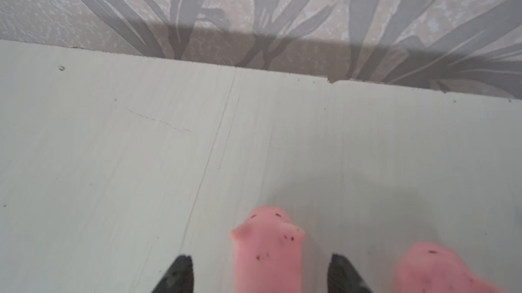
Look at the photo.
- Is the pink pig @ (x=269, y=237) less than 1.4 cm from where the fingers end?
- no
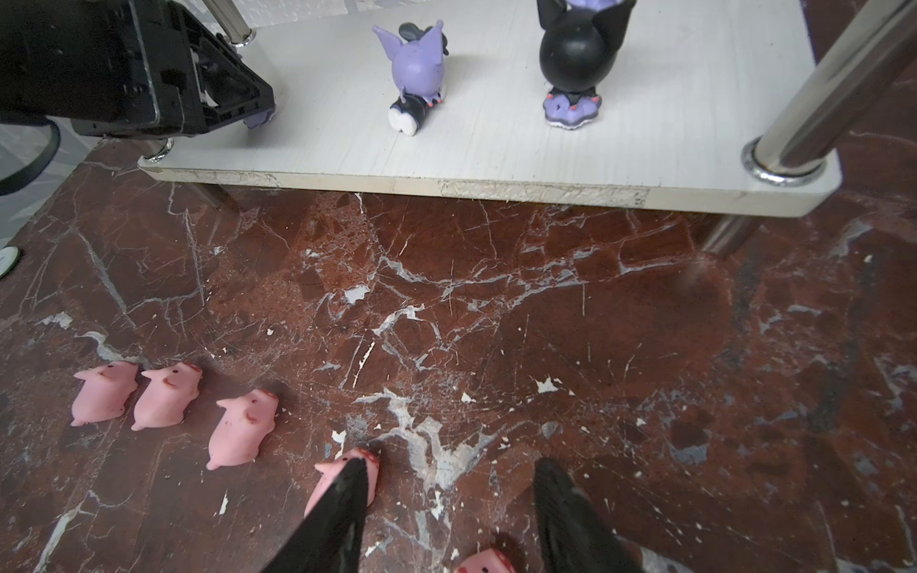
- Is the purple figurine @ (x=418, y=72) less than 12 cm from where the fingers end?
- no
